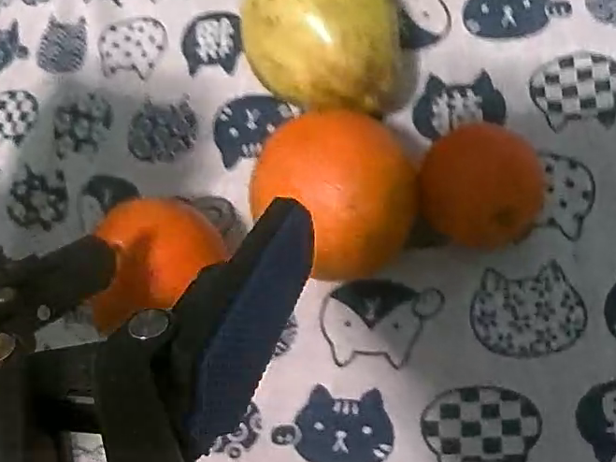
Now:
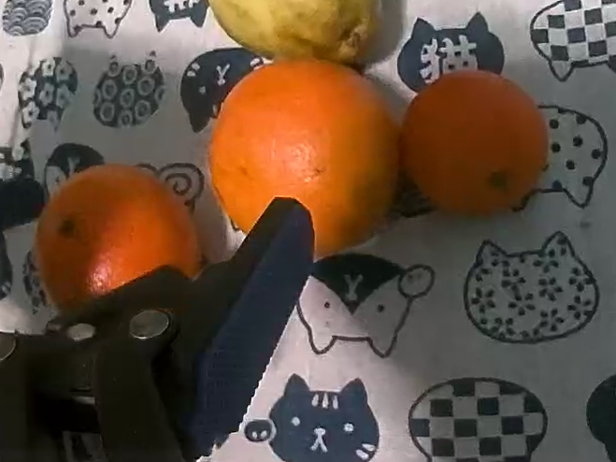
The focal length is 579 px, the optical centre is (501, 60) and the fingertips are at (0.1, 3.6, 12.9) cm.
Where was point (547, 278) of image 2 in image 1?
[542, 301]
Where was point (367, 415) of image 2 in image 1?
[384, 419]
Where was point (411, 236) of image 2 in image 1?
[425, 264]
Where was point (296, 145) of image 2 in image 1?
[325, 185]
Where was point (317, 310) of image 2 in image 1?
[339, 327]
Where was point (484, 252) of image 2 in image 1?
[487, 279]
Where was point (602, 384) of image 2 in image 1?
[589, 392]
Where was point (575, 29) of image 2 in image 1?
[568, 86]
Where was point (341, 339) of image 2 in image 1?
[361, 354]
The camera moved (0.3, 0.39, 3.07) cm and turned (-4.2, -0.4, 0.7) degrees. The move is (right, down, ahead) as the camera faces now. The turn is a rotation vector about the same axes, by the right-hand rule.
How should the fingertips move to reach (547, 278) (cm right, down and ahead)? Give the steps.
In image 1: (542, 301)
Lens distortion: too large to triangulate
Depth by eye ≈ 17.7 cm
Right of the camera ≈ 1.5 cm
Down from the camera ≈ 7.0 cm
From the fingertips = (right, down, depth) − fingertips = (1.5, 7.0, 17.7) − (0.1, 3.6, 12.9) = (1.4, 3.4, 4.8) cm
Between the fingers? no
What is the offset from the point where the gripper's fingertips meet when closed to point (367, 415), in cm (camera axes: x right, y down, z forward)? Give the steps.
In image 1: (384, 419)
Lens distortion: too large to triangulate
Depth by eye ≈ 15.4 cm
Right of the camera ≈ -4.2 cm
Down from the camera ≈ 11.2 cm
From the fingertips = (right, down, depth) − fingertips = (-4.2, 11.2, 15.4) − (0.1, 3.6, 12.9) = (-4.3, 7.6, 2.5) cm
Between the fingers? no
